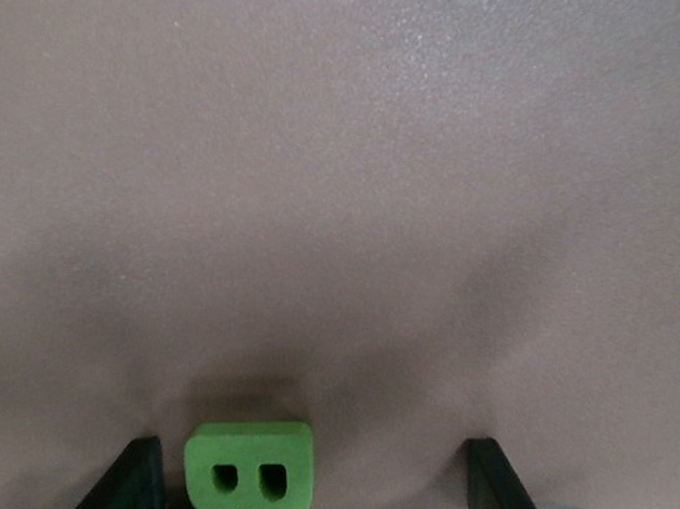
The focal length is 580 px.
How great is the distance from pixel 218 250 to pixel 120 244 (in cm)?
2.4

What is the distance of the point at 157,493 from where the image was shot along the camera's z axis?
149mm

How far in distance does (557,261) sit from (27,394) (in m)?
0.137

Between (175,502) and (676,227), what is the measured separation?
14.4cm

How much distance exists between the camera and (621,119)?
13.0 cm

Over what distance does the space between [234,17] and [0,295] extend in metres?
0.090

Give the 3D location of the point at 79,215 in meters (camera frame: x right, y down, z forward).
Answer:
(-0.063, -0.010, 0.140)

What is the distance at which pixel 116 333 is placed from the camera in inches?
5.68

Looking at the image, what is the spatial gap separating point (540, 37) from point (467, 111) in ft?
0.076

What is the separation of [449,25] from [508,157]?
0.033 m

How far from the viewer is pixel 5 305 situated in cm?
14.5

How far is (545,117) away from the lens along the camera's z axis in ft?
0.429

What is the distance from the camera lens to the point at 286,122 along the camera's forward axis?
134 mm

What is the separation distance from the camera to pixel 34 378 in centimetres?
14.8

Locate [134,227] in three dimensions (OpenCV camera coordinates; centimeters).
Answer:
(-5.0, -0.7, 14.0)

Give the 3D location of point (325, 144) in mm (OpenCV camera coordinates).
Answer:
(-3, -26, 134)

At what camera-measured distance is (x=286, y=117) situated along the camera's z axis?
0.439ft

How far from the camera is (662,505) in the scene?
0.475 feet
